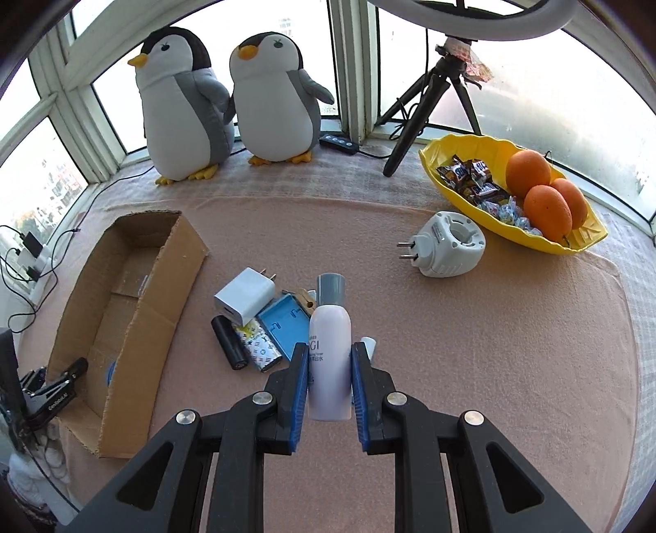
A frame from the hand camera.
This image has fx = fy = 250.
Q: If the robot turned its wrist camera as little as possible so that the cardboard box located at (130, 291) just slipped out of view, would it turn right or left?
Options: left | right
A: right
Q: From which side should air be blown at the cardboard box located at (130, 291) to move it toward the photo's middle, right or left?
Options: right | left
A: left
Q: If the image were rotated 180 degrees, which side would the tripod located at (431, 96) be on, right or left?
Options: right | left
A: left
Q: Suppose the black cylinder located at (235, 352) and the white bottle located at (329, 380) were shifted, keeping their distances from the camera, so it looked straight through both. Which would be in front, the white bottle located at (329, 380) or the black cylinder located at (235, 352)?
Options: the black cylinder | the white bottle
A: the white bottle
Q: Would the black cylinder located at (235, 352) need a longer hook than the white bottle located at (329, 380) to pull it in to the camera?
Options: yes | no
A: yes
